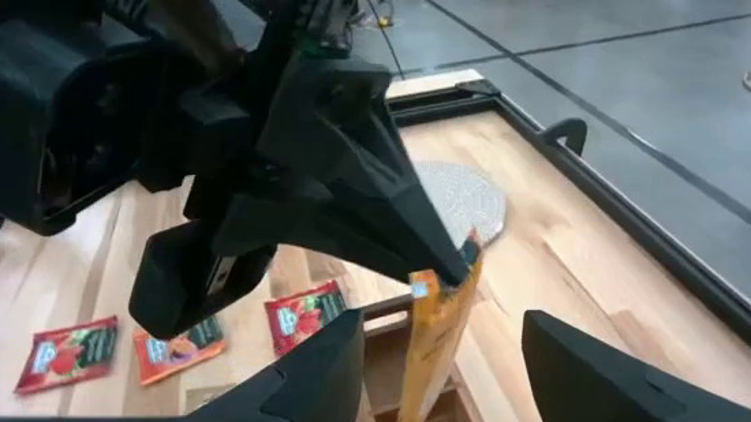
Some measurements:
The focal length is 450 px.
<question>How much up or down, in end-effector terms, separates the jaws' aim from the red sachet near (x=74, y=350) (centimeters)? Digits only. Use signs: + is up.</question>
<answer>-18</answer>
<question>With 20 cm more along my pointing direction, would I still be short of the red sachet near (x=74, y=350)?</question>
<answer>yep</answer>
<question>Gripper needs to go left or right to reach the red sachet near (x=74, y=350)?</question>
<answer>left</answer>
